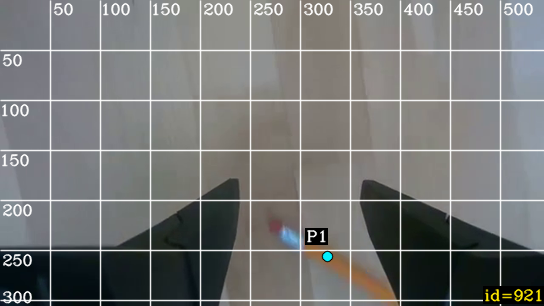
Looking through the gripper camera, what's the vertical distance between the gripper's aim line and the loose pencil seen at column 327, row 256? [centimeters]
Down by 5.3 centimetres.
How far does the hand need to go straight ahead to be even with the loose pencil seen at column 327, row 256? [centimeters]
2.9 centimetres.
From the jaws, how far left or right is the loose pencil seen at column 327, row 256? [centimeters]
Right by 2.1 centimetres.
